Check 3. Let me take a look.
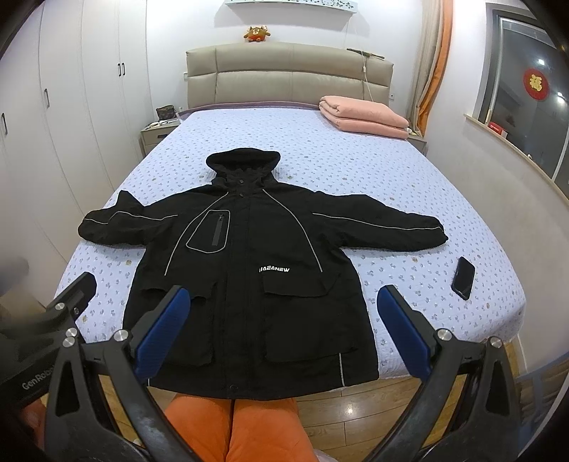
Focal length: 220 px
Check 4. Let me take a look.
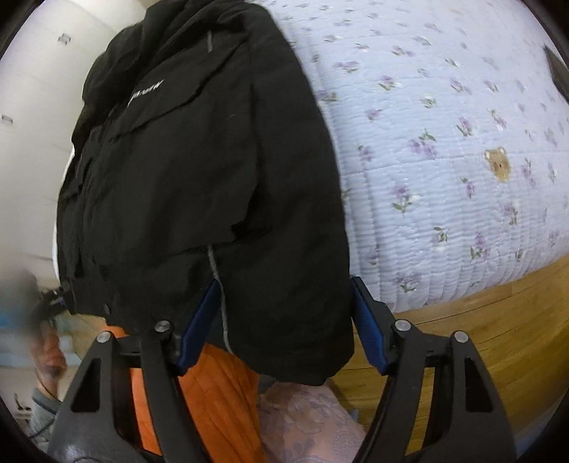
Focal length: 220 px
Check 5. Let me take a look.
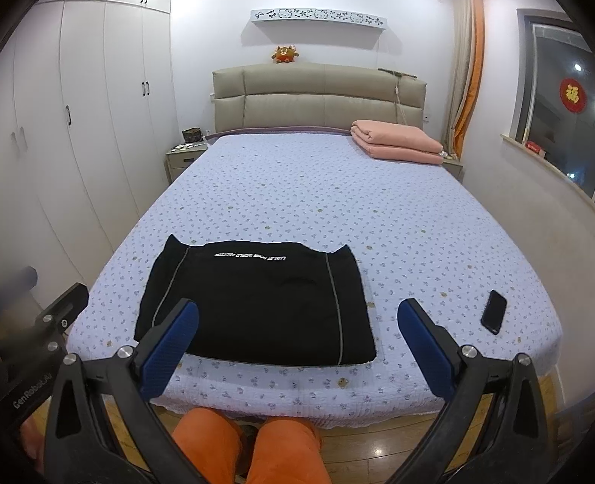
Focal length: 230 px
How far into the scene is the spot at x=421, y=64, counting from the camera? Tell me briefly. It's 1508 mm away.
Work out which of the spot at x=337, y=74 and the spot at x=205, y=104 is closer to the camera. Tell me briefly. The spot at x=337, y=74 is in front.
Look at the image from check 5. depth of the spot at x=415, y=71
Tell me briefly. That's 1570 mm.
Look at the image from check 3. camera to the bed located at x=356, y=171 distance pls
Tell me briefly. Maybe 924 mm.
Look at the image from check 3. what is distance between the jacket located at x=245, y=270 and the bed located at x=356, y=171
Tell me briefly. Estimated: 685 mm.
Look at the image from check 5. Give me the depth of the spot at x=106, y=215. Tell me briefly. Its depth is about 1232 mm.
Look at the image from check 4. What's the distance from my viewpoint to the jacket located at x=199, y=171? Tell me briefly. It's 113 mm away.
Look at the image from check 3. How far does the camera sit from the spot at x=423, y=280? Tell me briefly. It's about 520 mm away.
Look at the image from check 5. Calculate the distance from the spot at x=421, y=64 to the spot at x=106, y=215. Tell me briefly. Best guess: 3002 mm.
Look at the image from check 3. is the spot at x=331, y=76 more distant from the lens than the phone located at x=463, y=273 Yep.
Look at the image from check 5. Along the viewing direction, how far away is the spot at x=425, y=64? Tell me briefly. Maybe 1499 mm.
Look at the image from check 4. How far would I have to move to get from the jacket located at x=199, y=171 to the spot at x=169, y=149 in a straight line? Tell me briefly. 29 mm
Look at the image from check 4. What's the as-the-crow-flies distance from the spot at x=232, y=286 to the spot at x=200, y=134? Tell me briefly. Somewhere around 88 mm.
